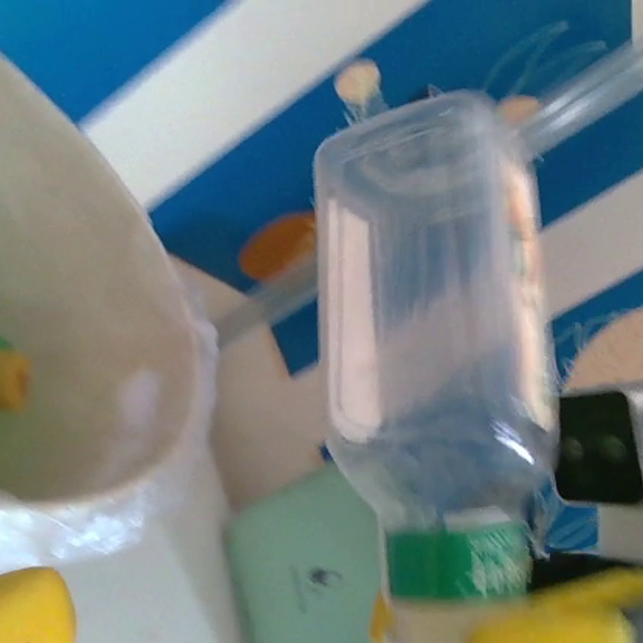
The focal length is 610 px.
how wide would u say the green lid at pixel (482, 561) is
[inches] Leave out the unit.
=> 0.7
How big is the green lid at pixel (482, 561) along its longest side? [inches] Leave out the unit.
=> 1.5
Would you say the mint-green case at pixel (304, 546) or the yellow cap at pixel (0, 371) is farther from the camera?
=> mint-green case
